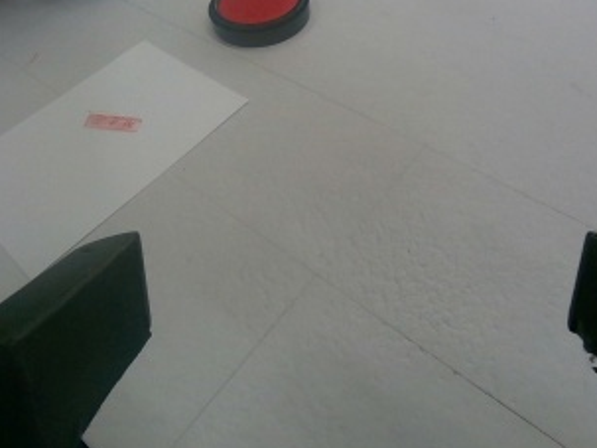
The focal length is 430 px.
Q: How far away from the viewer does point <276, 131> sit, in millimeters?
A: Around 240 millimeters.
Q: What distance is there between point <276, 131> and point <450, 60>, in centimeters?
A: 11.5 centimeters
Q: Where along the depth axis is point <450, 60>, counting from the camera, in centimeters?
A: Around 25.3 centimeters.
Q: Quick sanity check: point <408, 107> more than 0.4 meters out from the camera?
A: no
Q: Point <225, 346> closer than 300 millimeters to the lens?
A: yes
